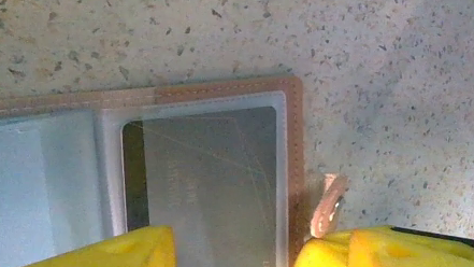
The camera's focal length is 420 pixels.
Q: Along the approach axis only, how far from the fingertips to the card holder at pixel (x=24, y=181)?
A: Approx. 2.3 cm
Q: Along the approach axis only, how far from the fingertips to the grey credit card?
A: Approx. 5.0 cm
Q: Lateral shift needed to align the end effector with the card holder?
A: Left by 6.5 cm
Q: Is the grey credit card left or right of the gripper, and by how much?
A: Left by 2.1 cm
